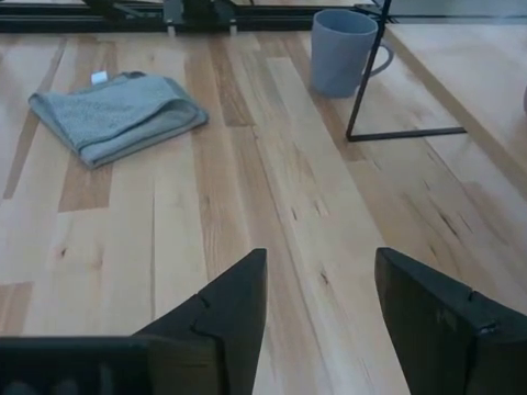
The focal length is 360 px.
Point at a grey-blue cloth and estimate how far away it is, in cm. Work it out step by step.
Pixel: (136, 110)
Opposite edges: (55, 132), (192, 100)
Size in the image = √((192 − 55)² + (132 − 100)²) = 141 px
Real size ≈ 16.0 cm
Distance from the camera = focal length × real size / size in the image = 360 × 16.0 / 141 = 40.9 cm
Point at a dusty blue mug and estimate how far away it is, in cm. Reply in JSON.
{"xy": [334, 42], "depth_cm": 46.7}
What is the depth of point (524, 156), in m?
0.230
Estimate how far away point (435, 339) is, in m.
0.070
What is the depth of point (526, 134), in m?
0.248
